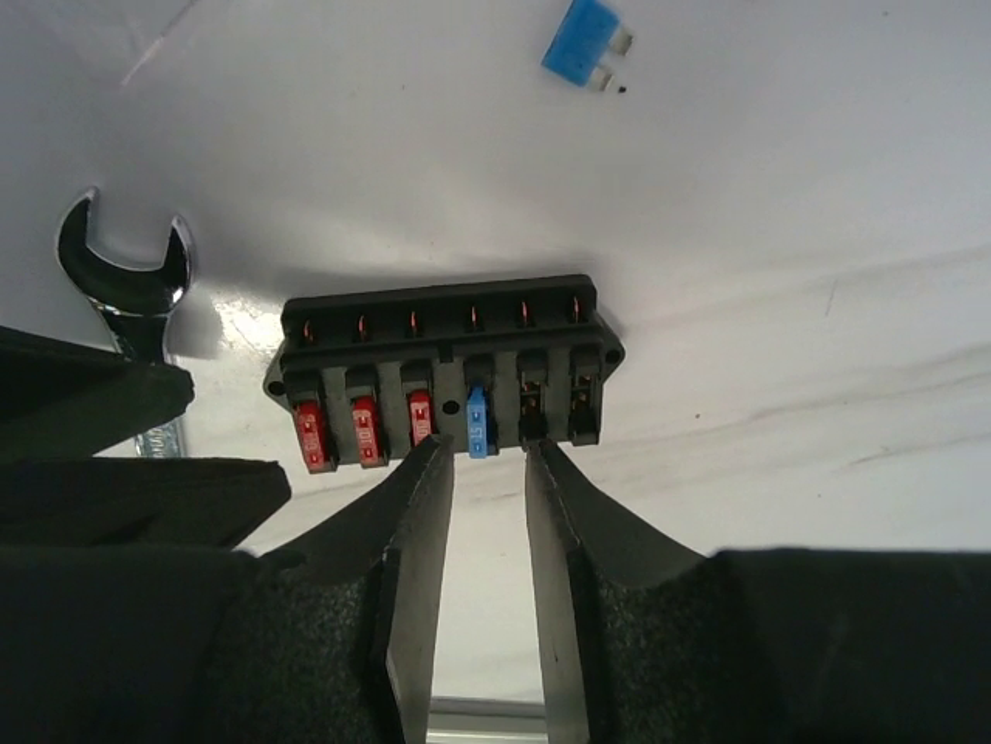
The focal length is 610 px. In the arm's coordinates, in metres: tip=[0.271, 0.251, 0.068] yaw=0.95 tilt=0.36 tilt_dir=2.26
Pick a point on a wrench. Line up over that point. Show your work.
Wrench: pixel (135, 303)
Where the gripper would land: (471, 387)
Offset right in the image ≈ -0.094 m
Offset up in the image ≈ 0.023 m
Image right, in the arm's axes = (cos(yaw), sin(yaw)) = (cos(0.95), sin(0.95)) = (0.582, 0.813)
Image up, in the arm's axes = (-sin(yaw), cos(yaw)) = (-0.813, 0.582)
Move = offset right · image right + offset up · image up = -0.094 · (0.582, 0.813) + 0.023 · (-0.813, 0.582) = (-0.073, -0.063) m
Goal = tip + move = (0.271, 0.251) + (-0.073, -0.063) = (0.198, 0.188) m
Distance to move = √((-0.073)² + (-0.063)²) = 0.096 m
Already lined up (within 0.02 m)? 0.096 ≥ 0.02, so no
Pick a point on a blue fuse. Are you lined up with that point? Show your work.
Blue fuse: pixel (476, 406)
Where the gripper would land: (471, 387)
Offset right in the image ≈ 0.000 m
Offset up in the image ≈ -0.006 m
Image right, in the arm's axes = (cos(yaw), sin(yaw)) = (cos(0.95), sin(0.95)) = (0.582, 0.813)
Image up, in the arm's axes = (-sin(yaw), cos(yaw)) = (-0.813, 0.582)
Move = offset right · image right + offset up · image up = 0.000 · (0.582, 0.813) + (-0.006) · (-0.813, 0.582) = (0.005, -0.003) m
Goal = tip + move = (0.271, 0.251) + (0.005, -0.003) = (0.276, 0.248) m
Distance to move = √(0.005² + (-0.003)²) = 0.006 m
Lined up (within 0.02 m)? 0.006 < 0.02, so yes
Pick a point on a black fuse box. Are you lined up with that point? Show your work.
Black fuse box: pixel (493, 365)
Where the gripper would land: (471, 387)
Offset right in the image ≈ 0.006 m
Offset up in the image ≈ 0.005 m
Image right, in the arm's axes = (cos(yaw), sin(yaw)) = (cos(0.95), sin(0.95)) = (0.582, 0.813)
Image up, in the arm's axes = (-sin(yaw), cos(yaw)) = (-0.813, 0.582)
Move = offset right · image right + offset up · image up = 0.006 · (0.582, 0.813) + 0.005 · (-0.813, 0.582) = (-0.001, 0.008) m
Goal = tip + move = (0.271, 0.251) + (-0.001, 0.008) = (0.270, 0.259) m
Distance to move = √((-0.001)² + 0.008²) = 0.008 m
Lined up (within 0.02 m)? 0.008 < 0.02, so yes
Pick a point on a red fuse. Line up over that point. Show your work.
Red fuse: pixel (363, 411)
Where the gripper would land: (471, 387)
Offset right in the image ≈ -0.031 m
Offset up in the image ≈ -0.005 m
Image right, in the arm's axes = (cos(yaw), sin(yaw)) = (cos(0.95), sin(0.95)) = (0.582, 0.813)
Image up, in the arm's axes = (-sin(yaw), cos(yaw)) = (-0.813, 0.582)
Move = offset right · image right + offset up · image up = -0.031 · (0.582, 0.813) + (-0.005) · (-0.813, 0.582) = (-0.014, -0.028) m
Goal = tip + move = (0.271, 0.251) + (-0.014, -0.028) = (0.257, 0.223) m
Distance to move = √((-0.014)² + (-0.028)²) = 0.031 m
Already lined up (within 0.02 m)? 0.031 ≥ 0.02, so no
